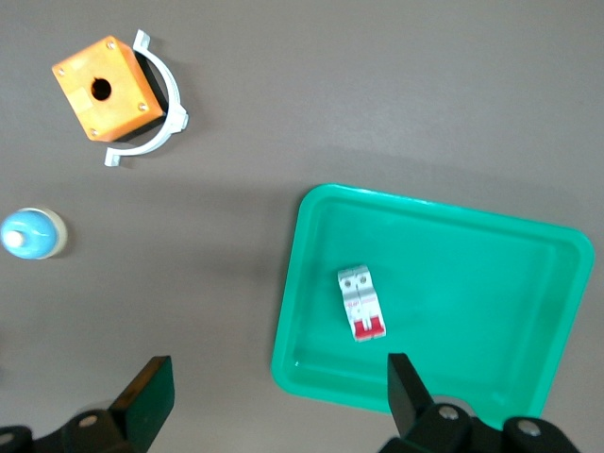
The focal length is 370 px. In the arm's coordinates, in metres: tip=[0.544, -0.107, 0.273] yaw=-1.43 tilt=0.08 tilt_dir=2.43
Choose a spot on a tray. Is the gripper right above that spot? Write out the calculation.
Tray: pixel (478, 288)
Where the gripper would land: (305, 243)
Offset right in the picture ~ 0.207 m
Offset up in the picture ~ -0.063 m
Picture right, in the arm's axes = (cos(yaw), sin(yaw)) = (cos(-1.43), sin(-1.43)) = (0.140, -0.990)
Picture up, in the arm's axes = (-sin(yaw), cos(yaw)) = (0.990, 0.140)
Move = offset right * picture right + offset up * picture up = 0.207 * (0.140, -0.990) + (-0.063) * (0.990, 0.140) = (-0.033, -0.214) m
Goal = tip + move = (0.544, -0.107) + (-0.033, -0.214) = (0.511, -0.321) m
Length of the move = sqrt((-0.033)**2 + (-0.214)**2) = 0.217 m
Lined up (within 0.02 m)? 0.217 >= 0.02, so no
